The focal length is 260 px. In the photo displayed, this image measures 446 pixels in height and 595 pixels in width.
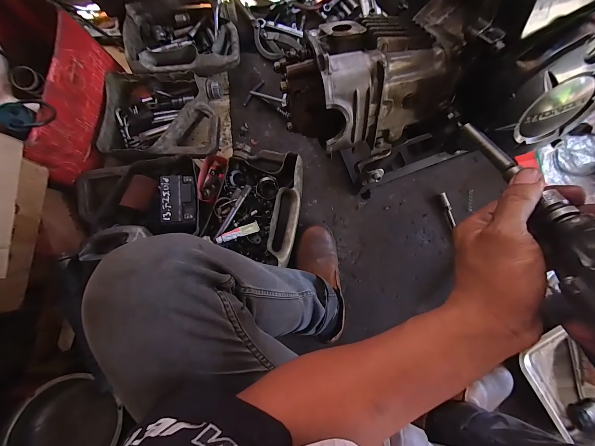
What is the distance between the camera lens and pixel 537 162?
64.1 cm

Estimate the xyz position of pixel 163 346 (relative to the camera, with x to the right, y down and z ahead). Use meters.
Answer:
(-0.120, 0.111, 0.233)

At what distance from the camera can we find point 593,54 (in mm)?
210

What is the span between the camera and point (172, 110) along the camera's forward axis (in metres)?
0.727

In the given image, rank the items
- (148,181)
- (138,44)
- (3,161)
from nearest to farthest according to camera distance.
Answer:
1. (3,161)
2. (148,181)
3. (138,44)

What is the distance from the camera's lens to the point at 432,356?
197 millimetres

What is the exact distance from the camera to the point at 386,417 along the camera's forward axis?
207mm

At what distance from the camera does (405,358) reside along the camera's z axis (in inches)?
7.87

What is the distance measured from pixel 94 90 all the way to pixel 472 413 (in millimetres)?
1079

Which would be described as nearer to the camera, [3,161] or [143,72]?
[3,161]

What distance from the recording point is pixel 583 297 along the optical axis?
15.7cm

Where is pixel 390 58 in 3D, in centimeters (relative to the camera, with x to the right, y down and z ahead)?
(9.5, -16.8, 26.5)

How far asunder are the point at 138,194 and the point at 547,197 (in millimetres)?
742

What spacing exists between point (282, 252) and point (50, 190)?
22.12 inches

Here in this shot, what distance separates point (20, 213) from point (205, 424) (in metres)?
0.501

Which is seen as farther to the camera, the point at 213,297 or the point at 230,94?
the point at 230,94

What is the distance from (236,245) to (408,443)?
1.642 ft

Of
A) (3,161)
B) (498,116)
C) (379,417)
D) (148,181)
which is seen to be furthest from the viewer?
(148,181)

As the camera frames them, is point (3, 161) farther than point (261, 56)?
No

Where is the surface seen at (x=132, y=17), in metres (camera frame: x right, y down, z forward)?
(-0.465, -0.578, 0.731)

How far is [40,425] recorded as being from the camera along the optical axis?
1.822 feet

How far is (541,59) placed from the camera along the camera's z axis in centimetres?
21.3

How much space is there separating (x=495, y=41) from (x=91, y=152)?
0.823 m
